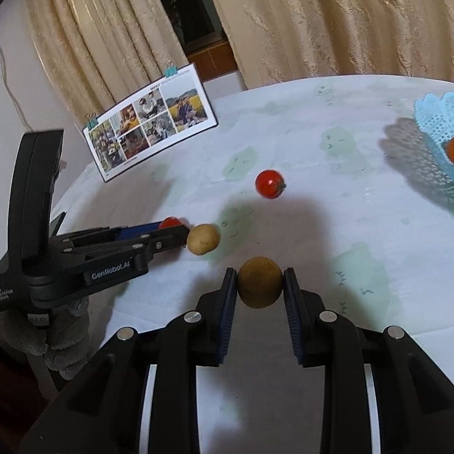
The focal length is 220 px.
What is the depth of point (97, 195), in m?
0.396
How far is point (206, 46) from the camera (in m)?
0.620
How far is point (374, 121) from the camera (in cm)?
26.1
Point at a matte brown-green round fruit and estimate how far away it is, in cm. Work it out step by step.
Pixel: (259, 278)
Endpoints: (259, 256), (259, 308)
Apparent span = 308 − 256 = 52 px
Physical span ≈ 2.8 cm
Depth = focal length × physical span / apparent span = 220 × 2.8 / 52 = 11.8 cm
